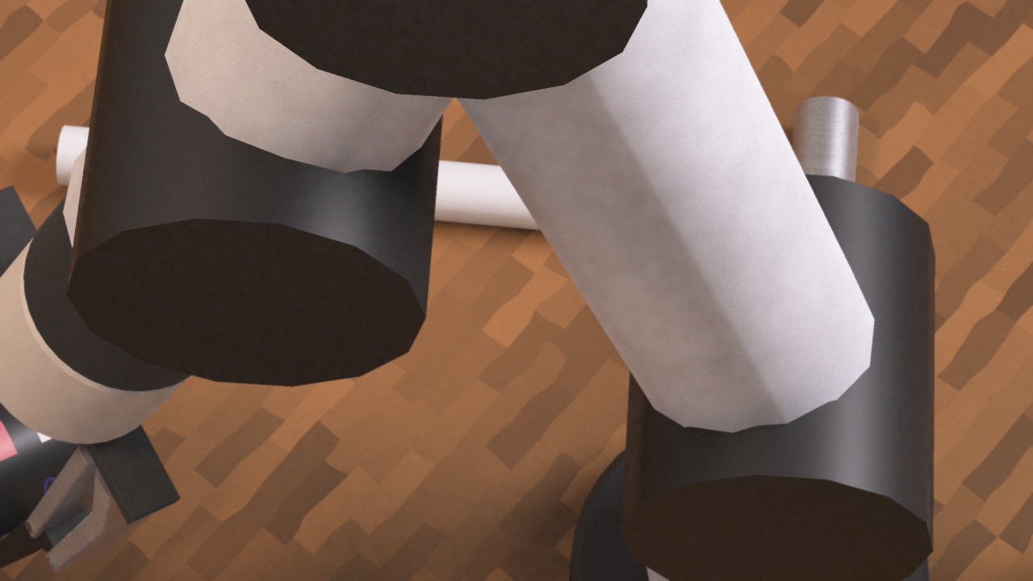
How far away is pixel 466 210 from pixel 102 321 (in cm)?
41.4

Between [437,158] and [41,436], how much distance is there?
1.009 ft

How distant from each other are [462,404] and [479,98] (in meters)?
0.488

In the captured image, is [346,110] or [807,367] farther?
[807,367]

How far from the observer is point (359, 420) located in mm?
1425

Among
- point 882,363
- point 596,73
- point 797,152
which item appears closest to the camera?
point 596,73

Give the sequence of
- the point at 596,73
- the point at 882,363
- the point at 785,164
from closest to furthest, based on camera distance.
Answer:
the point at 596,73 < the point at 785,164 < the point at 882,363

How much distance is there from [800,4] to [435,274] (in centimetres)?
20.7

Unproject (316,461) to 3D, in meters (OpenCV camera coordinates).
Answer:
(-0.081, 0.069, 1.416)

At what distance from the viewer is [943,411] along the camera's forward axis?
1430 millimetres

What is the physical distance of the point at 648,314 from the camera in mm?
1095

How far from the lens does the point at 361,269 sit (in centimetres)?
101.2

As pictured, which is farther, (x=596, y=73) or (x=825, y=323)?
(x=825, y=323)

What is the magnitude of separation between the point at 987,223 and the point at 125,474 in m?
0.433

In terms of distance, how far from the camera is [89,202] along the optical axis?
3.356ft

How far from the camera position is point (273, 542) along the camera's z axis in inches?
55.07

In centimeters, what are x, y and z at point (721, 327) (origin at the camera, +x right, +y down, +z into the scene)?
(6.5, 1.2, 110.2)

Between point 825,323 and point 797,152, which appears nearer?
point 825,323

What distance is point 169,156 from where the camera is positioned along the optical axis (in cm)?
100.5

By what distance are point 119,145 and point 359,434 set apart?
0.417 m

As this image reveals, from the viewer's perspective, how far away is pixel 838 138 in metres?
1.460

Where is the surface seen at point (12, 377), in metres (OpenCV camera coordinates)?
(-0.170, 0.029, 1.181)

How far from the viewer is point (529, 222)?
1.452 metres
